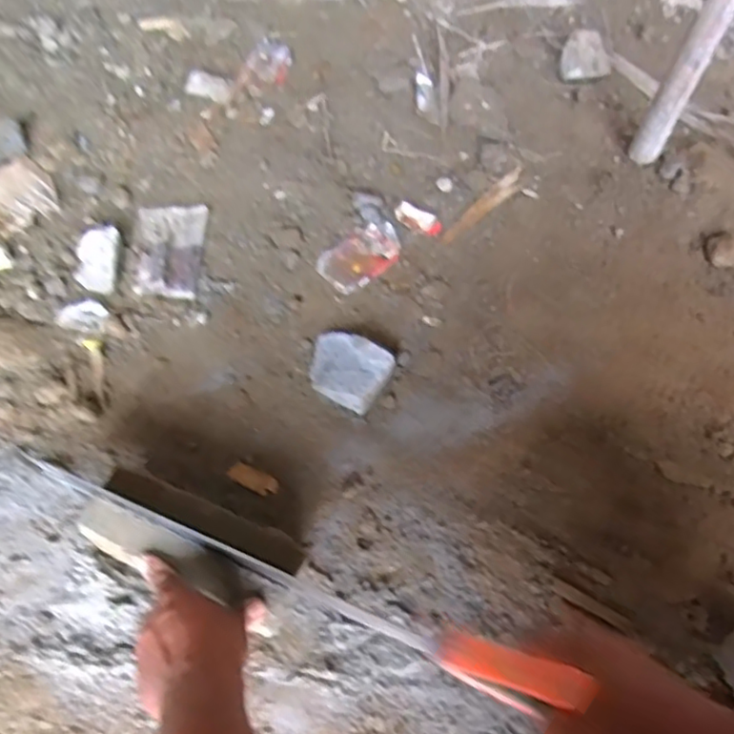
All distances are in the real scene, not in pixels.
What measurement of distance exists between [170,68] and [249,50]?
13.4 centimetres

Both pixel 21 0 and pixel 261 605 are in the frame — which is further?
pixel 21 0

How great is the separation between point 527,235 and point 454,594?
0.502 m

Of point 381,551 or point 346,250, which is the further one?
point 346,250

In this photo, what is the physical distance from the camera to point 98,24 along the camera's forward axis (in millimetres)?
1093

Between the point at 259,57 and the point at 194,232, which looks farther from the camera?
the point at 259,57

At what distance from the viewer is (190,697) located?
1.210 ft

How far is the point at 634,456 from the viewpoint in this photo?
0.742 m

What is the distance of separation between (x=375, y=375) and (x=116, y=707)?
407 mm

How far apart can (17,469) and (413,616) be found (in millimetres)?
436

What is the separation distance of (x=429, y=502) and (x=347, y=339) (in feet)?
0.700

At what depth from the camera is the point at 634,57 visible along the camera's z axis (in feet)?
3.489

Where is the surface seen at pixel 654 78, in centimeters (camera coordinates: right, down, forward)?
(47.3, -47.5, 105.9)

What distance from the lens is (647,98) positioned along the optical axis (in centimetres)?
104.7

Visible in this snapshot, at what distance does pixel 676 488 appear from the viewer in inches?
28.41

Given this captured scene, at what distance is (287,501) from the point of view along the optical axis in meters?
0.676

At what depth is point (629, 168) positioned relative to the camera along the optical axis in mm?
955

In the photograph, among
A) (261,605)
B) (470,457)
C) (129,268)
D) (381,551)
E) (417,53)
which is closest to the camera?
(261,605)

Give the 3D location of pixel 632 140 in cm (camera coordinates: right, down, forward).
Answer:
(40.8, -34.8, 98.8)

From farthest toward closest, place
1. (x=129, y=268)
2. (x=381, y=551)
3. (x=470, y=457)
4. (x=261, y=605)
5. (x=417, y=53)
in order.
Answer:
(x=417, y=53), (x=129, y=268), (x=470, y=457), (x=381, y=551), (x=261, y=605)

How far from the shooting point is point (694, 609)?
0.664m

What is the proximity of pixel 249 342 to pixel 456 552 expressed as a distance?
34.3 cm

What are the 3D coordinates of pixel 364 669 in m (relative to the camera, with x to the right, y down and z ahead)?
(-0.002, 0.278, 0.592)
